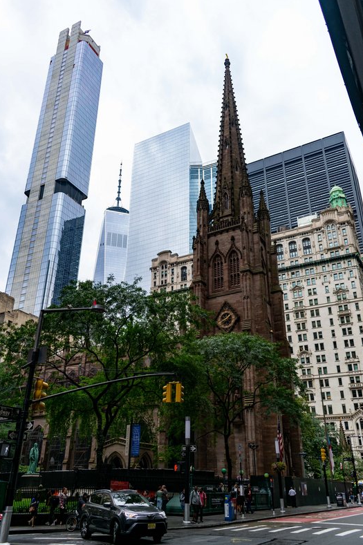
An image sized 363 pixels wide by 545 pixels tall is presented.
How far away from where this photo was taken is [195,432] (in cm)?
4740

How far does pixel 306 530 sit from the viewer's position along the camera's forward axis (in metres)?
18.1

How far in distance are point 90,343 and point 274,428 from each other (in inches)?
931

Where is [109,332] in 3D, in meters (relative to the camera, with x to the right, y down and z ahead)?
(-4.71, 3.94, 28.65)

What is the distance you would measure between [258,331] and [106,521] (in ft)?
117

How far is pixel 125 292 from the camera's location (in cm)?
3030

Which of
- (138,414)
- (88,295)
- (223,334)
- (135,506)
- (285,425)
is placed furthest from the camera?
(285,425)

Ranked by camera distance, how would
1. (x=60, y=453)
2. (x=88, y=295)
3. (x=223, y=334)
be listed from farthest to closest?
(x=60, y=453)
(x=223, y=334)
(x=88, y=295)

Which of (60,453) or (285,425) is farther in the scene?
(60,453)

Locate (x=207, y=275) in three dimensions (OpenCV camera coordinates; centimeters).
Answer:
(341, 45, 5675)

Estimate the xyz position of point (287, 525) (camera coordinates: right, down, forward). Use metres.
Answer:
(5.06, 12.02, 20.76)

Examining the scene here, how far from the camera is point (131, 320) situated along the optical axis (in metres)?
29.7

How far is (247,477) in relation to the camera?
137ft

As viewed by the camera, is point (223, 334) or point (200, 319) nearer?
point (223, 334)

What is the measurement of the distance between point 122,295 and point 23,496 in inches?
519

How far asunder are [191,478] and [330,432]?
201ft

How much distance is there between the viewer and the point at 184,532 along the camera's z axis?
740 inches

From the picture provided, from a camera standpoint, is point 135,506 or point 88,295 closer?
point 135,506

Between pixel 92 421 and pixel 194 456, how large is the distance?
1636 centimetres

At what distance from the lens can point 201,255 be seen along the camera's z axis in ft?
189

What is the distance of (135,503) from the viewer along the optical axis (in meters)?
15.7

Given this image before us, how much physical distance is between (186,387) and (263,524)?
35.8 feet

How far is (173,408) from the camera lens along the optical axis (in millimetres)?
33333
